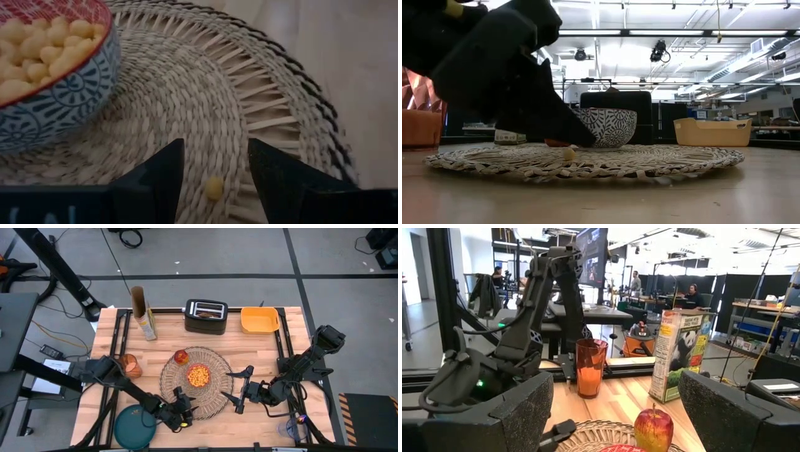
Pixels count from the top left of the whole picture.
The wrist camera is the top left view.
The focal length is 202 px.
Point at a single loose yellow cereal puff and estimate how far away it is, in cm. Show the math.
Pixel: (214, 187)
Edges: (212, 200), (215, 175)
Size in pixels = √((215 − 212)² + (200 − 175)²) = 25 px
Actual size ≈ 1.5 cm
Depth = focal length × actual size / size in pixels = 202 × 1.5 / 25 = 12.1 cm
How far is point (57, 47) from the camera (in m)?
0.12
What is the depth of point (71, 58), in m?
0.10
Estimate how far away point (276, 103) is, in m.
0.15
